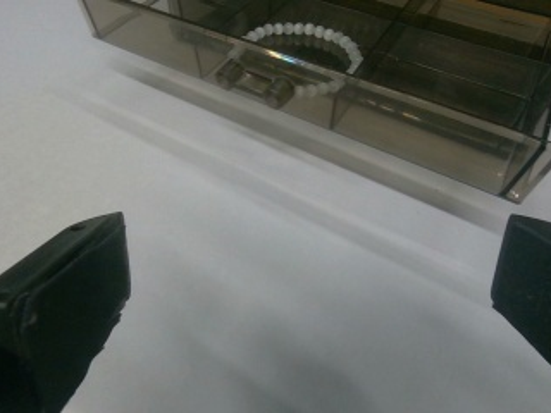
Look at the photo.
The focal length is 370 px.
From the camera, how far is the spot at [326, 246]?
16.8 cm
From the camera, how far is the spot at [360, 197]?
18.6 cm
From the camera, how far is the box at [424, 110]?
13.5 cm
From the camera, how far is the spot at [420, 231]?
17.4 cm
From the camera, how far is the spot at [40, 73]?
24.3 cm
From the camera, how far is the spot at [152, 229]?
17.2 cm
